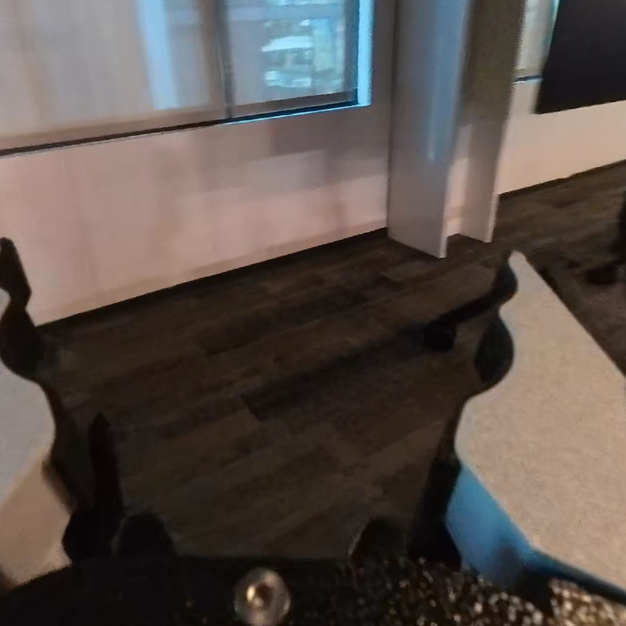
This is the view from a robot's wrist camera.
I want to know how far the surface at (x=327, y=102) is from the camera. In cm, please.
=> 226.2 centimeters
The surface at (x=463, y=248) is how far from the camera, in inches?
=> 103.4 inches
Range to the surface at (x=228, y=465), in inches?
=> 51.7 inches
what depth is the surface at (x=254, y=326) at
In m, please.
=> 1.933 meters
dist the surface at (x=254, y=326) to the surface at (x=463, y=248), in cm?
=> 133.3 centimeters
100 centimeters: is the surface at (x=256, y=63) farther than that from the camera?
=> Yes
